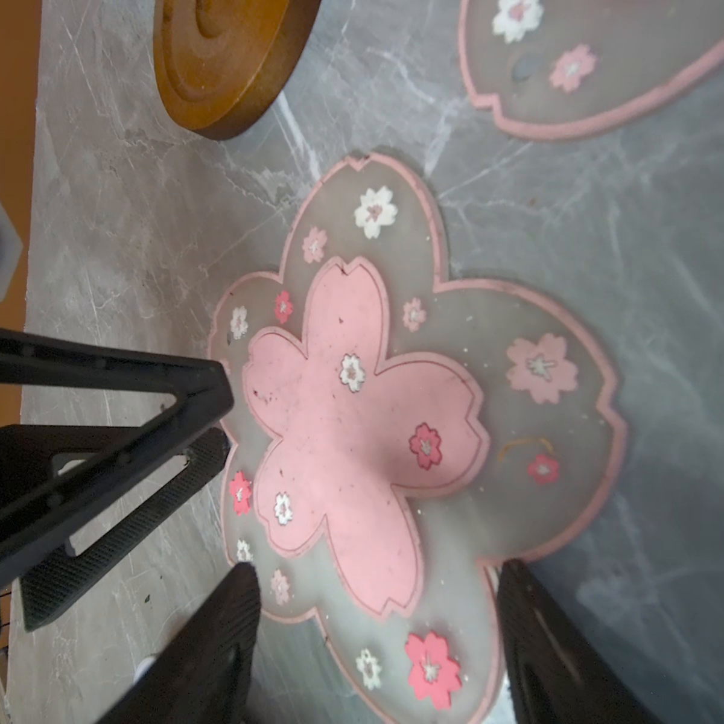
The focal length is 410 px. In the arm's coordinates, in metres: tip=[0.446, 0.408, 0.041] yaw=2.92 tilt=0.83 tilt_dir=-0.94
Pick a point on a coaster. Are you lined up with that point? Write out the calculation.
Coaster: at (362, 426)
Going straight down, the gripper lands at: (422, 550)
Gap right in the image ≈ -0.020 m
Gap up in the image ≈ 0.030 m
Image right, in the arm's axes = (cos(yaw), sin(yaw)) = (cos(2.92), sin(2.92)) = (-0.976, 0.220)
Image up, in the arm's axes = (-sin(yaw), cos(yaw)) = (-0.220, -0.976)
Move = gap right × image right + gap up × image up = -0.020 × (-0.976, 0.220) + 0.030 × (-0.220, -0.976) = (0.013, -0.034) m
New position = tip + move = (0.446, 0.408) + (0.013, -0.034) = (0.459, 0.374) m
Length of the move = √(0.013² + (-0.034)²) = 0.036 m
Lined up (within 0.02 m)? 0.036 ≥ 0.02, so no
